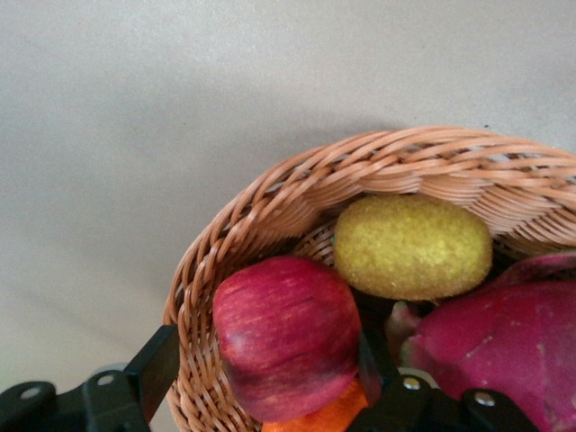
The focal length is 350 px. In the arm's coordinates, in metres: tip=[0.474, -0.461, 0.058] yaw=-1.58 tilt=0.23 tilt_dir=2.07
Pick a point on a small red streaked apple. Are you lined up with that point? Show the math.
Small red streaked apple: at (286, 335)
Spot straight below the gripper: (268, 351)
Gap right in the image ≈ 0.014 m
Gap up in the image ≈ 0.022 m
Image right, in the arm's axes = (cos(yaw), sin(yaw)) = (cos(-1.58), sin(-1.58)) = (-0.009, -1.000)
Image up, in the arm's axes = (-sin(yaw), cos(yaw)) = (1.000, -0.009)
Move = gap right × image right + gap up × image up = 0.014 × (-0.009, -1.000) + 0.022 × (1.000, -0.009) = (0.022, -0.014) m
Goal = tip + move = (0.474, -0.461) + (0.022, -0.014) = (0.496, -0.475) m
Distance to move = √(0.022² + (-0.014)²) = 0.026 m
Lined up (within 0.02 m)? 0.026 ≥ 0.02, so no
